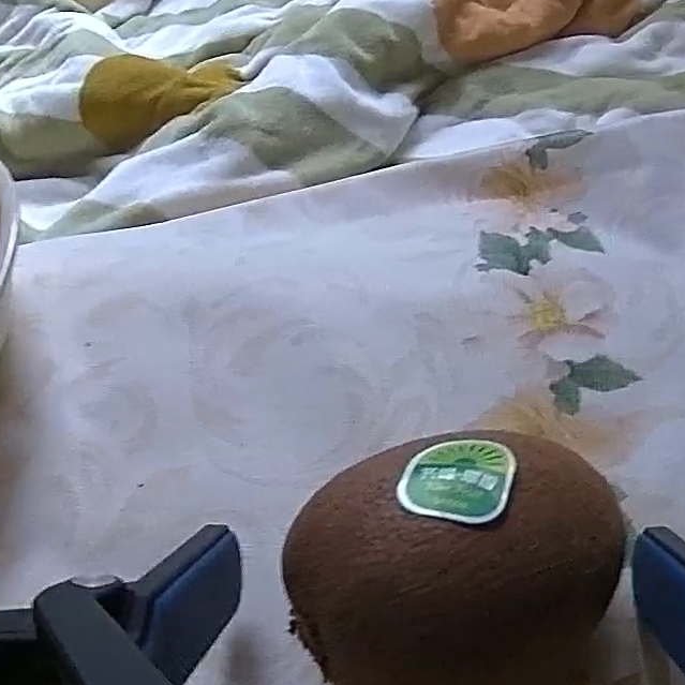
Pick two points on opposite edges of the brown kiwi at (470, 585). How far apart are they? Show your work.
Physical size ≈ 5.3 cm
Endpoints: (281, 573), (616, 596)
Size in pixels = √((616 - 281)² + (596 - 573)²) = 336 px
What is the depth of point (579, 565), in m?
0.116
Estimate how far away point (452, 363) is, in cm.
20.0
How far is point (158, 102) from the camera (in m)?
0.600
